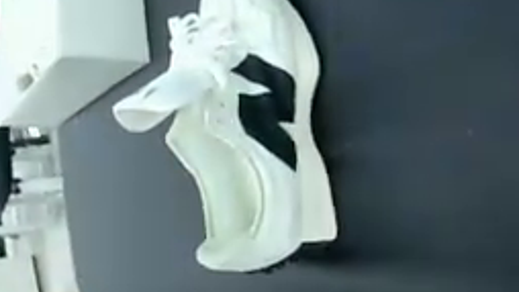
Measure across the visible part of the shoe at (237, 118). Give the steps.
Real size ≈ 23.7 cm
Edges: (181, 20), (308, 241)
Size in the image = √((308 - 181)² + (241 - 20)²) = 255 px
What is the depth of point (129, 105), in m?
0.328
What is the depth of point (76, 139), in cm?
79.6
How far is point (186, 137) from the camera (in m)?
0.377
